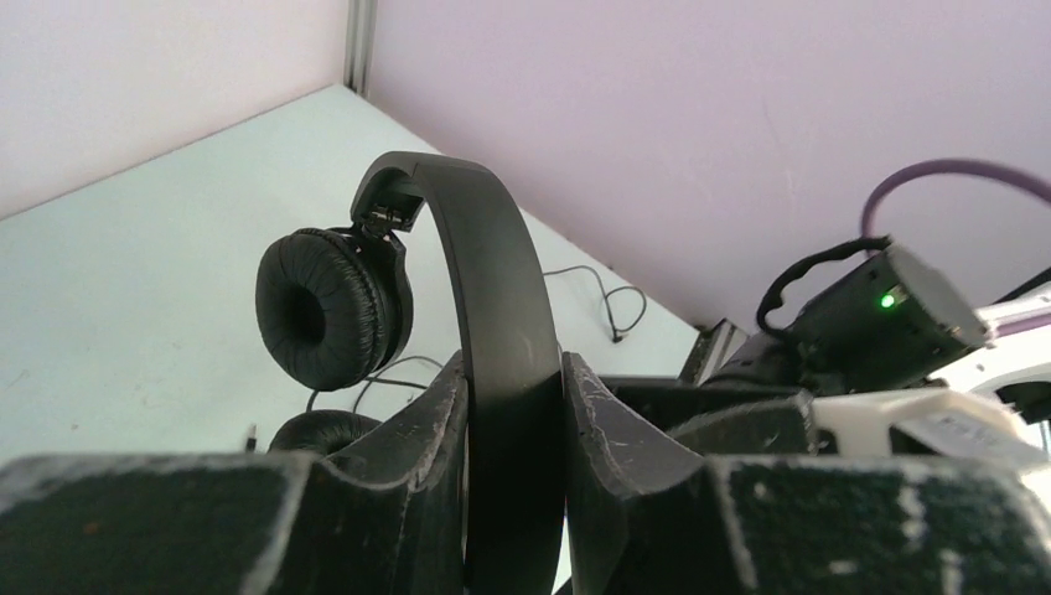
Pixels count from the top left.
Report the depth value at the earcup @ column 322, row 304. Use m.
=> 0.208
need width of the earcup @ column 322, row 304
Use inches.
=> 2.6
